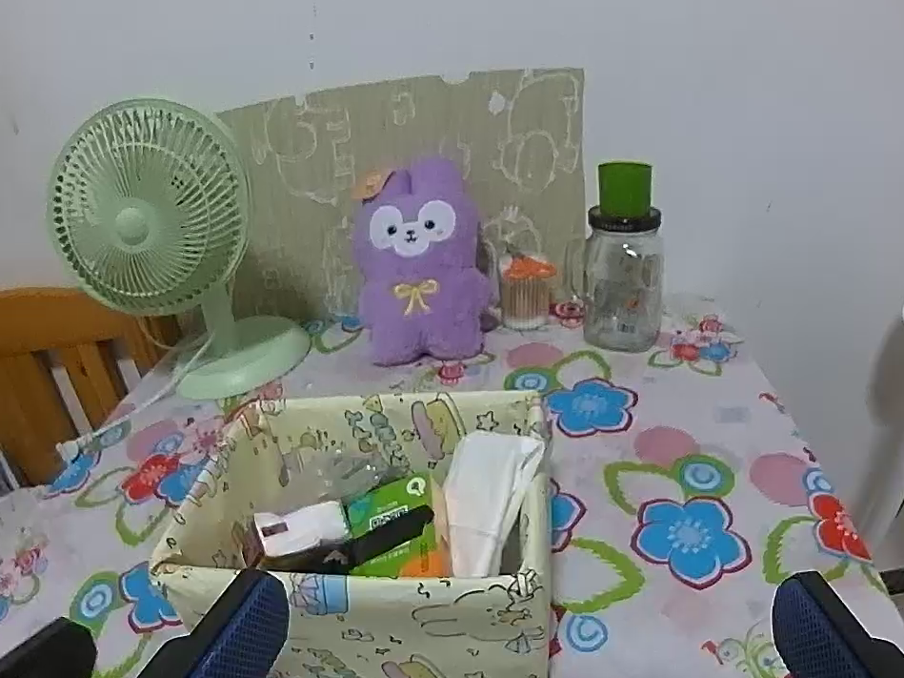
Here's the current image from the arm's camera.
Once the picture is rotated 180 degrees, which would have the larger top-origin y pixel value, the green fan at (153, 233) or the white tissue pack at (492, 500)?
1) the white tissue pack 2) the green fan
2) the green fan
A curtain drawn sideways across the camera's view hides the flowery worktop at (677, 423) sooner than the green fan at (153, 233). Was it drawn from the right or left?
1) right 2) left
1) right
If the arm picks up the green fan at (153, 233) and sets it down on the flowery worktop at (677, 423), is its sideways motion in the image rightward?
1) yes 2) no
1) yes
